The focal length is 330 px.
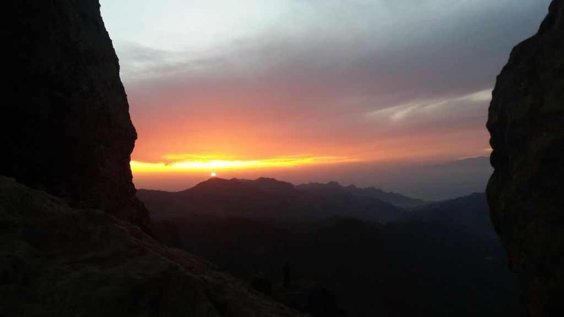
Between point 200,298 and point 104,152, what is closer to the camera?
point 200,298

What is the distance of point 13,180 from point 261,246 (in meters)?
57.6

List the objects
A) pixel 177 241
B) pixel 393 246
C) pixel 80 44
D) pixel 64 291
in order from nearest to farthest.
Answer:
pixel 64 291, pixel 80 44, pixel 177 241, pixel 393 246

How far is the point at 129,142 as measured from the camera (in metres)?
21.5

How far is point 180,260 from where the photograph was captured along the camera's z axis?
1138 cm

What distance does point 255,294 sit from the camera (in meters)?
11.9

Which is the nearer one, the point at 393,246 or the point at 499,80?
the point at 499,80

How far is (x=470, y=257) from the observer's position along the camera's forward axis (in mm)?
78688

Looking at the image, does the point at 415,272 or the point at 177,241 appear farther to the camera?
the point at 415,272

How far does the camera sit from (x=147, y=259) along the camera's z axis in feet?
25.0

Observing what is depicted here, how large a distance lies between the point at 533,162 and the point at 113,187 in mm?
21412

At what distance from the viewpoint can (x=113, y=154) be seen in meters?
19.6

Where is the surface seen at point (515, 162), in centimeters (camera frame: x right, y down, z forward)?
(1191, 18, 1688)

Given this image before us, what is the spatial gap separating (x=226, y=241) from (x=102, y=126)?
49612 mm

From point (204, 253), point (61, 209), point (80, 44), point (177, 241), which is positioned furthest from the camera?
point (204, 253)

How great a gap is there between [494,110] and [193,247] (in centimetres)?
5321

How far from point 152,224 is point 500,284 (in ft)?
222

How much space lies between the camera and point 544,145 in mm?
14656

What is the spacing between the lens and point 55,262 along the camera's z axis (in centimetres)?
667

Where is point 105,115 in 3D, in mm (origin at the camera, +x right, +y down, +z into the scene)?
(-10011, -2421, 18750)

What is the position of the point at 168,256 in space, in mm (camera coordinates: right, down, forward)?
(-3405, 2927, 9898)

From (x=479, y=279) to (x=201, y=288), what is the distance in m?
74.0

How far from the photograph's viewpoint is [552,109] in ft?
48.4
